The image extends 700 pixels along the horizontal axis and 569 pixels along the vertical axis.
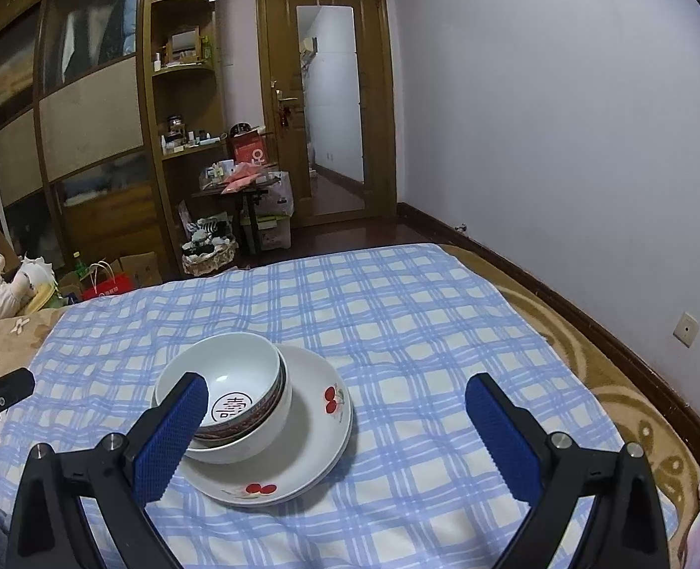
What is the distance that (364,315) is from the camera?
44.0 centimetres

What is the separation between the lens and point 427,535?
171 mm

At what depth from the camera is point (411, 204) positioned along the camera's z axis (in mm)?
2245

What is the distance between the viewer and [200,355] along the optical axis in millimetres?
271

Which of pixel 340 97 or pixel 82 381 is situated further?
pixel 340 97

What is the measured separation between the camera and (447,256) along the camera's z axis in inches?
24.53

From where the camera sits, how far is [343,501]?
212mm

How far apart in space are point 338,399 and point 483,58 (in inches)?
64.27

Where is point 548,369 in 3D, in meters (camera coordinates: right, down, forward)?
(0.254, 0.107, 0.323)

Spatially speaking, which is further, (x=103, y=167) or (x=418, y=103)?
(x=418, y=103)

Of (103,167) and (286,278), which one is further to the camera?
(103,167)

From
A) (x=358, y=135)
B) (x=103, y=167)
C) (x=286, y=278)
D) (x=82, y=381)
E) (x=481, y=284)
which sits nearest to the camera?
(x=82, y=381)

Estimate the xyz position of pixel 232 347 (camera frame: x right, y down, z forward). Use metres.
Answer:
(-0.114, 0.062, 0.281)

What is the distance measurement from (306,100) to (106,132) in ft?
4.462

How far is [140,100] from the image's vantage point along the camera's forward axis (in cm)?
100.2

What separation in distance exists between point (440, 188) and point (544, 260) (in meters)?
0.888

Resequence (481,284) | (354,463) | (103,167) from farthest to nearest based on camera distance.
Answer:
(103,167), (481,284), (354,463)

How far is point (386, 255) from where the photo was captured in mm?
614

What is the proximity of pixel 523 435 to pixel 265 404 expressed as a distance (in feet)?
0.602

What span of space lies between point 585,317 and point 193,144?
6.317ft

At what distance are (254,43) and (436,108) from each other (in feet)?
4.145

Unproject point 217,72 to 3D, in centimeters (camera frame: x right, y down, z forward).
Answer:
(-70.6, -116.3, 126.9)

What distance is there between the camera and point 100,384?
0.318m
